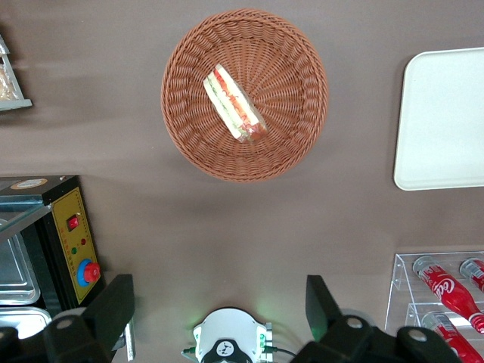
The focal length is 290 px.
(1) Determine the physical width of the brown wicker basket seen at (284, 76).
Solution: 11.4 inches
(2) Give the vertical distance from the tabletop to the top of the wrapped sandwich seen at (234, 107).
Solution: 5.3 inches
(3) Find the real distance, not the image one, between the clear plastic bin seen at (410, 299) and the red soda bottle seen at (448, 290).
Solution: 6.2 inches
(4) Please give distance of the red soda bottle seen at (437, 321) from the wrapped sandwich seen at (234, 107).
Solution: 24.2 inches
